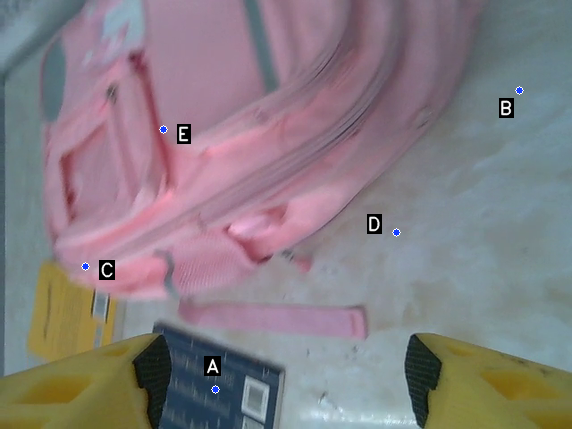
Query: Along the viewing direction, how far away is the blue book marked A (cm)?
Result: About 36.8 cm from the camera.
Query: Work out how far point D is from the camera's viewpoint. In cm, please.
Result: 29.4 cm or so.
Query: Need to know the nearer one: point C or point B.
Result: Point B is the nearer one.
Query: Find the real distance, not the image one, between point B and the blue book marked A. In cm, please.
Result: Around 38.5 cm, point to point.
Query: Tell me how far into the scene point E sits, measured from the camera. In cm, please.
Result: Point E sits about 25.8 cm away.
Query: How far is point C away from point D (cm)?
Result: Roughly 27.8 cm in a straight line.
